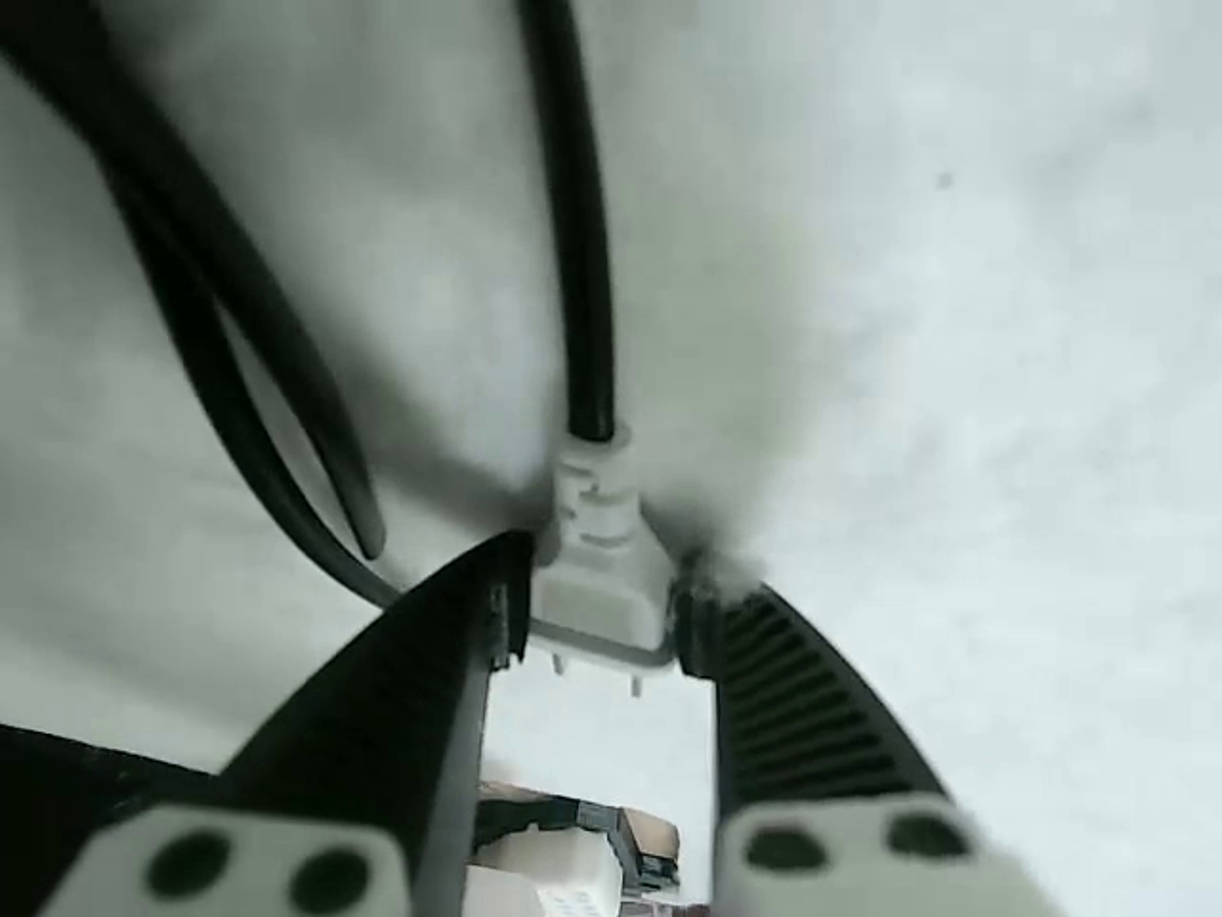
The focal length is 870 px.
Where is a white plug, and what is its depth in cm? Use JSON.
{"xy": [604, 572], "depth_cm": 11.2}
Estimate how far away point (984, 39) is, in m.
0.06
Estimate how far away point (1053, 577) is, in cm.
11.1
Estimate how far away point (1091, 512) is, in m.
0.10
